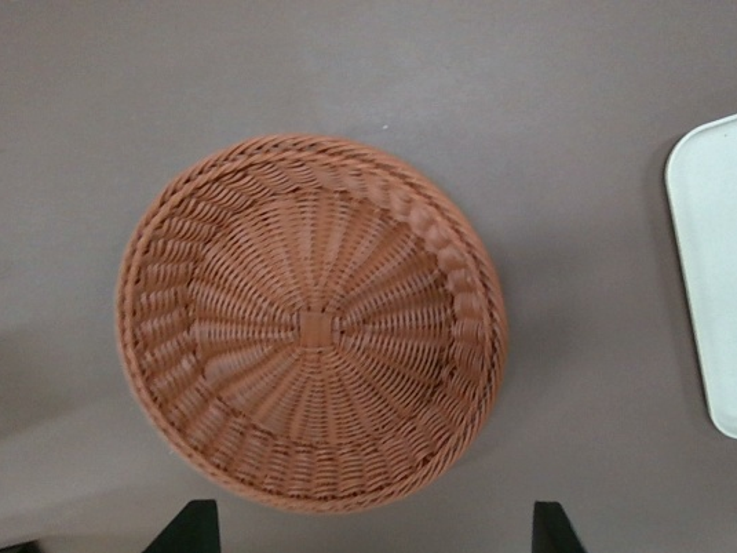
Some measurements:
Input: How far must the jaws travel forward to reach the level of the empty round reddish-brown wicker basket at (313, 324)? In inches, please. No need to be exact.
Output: 11
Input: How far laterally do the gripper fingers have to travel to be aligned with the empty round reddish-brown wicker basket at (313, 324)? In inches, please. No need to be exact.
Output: left by 3
